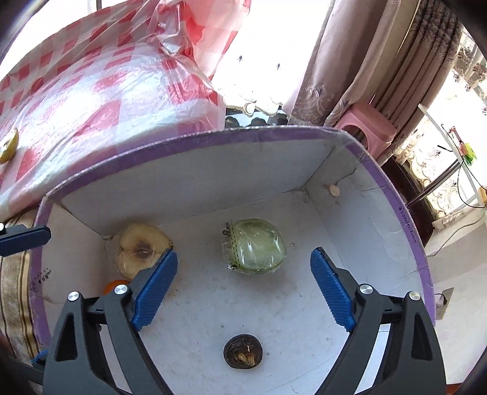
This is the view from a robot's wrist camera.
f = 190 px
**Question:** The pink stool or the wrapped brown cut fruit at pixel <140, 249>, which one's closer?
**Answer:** The wrapped brown cut fruit

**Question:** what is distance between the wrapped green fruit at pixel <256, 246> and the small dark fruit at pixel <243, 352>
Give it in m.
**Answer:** 0.111 m

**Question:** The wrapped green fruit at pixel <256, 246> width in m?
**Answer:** 0.063 m

